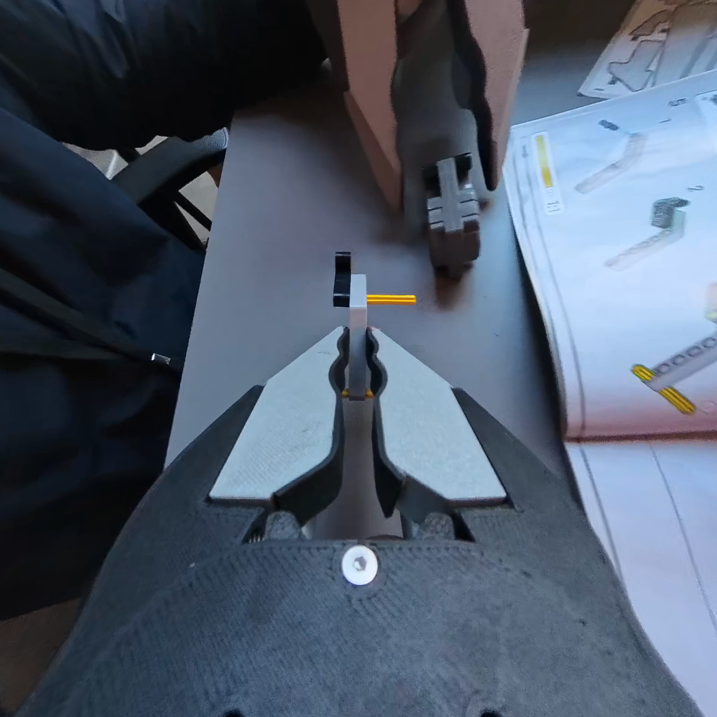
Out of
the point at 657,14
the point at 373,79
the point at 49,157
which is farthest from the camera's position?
the point at 49,157

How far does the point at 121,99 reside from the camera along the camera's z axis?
272 mm

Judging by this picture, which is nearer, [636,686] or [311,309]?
[636,686]

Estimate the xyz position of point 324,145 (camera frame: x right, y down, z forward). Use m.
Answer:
(-0.027, -0.167, 0.236)

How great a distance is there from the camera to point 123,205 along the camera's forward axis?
0.884 ft

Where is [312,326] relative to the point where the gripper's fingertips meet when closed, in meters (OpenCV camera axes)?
(-0.029, -0.006, 0.038)

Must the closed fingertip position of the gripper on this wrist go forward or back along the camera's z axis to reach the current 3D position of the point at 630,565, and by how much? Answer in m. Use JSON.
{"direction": "back", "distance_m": 0.039}

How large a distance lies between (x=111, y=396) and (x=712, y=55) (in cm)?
44.9

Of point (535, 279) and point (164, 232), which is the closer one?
point (535, 279)

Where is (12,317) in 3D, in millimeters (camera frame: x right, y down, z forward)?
(-233, -27, 203)

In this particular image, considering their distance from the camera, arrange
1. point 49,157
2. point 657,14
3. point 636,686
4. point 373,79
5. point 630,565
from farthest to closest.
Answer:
point 49,157, point 657,14, point 373,79, point 630,565, point 636,686

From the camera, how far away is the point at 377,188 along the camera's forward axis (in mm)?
208

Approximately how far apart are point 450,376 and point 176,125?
14.40 inches

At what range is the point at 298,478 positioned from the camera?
0.221 feet

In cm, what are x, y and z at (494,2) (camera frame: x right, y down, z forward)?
(5.9, -15.5, 13.1)

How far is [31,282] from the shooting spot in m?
0.218

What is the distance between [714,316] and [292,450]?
16.0cm

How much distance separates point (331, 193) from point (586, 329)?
0.183 m

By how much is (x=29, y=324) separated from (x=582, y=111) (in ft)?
1.253

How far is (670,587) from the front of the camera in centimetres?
10.9

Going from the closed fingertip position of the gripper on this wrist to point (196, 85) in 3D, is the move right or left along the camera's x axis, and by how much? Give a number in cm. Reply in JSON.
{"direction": "left", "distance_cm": 14.4}

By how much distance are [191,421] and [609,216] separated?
264mm

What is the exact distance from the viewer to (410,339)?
6.65 inches

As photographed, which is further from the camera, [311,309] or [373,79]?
[311,309]

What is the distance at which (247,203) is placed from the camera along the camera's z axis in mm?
243

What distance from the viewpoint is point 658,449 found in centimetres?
12.0

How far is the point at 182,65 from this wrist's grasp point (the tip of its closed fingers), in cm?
29.8
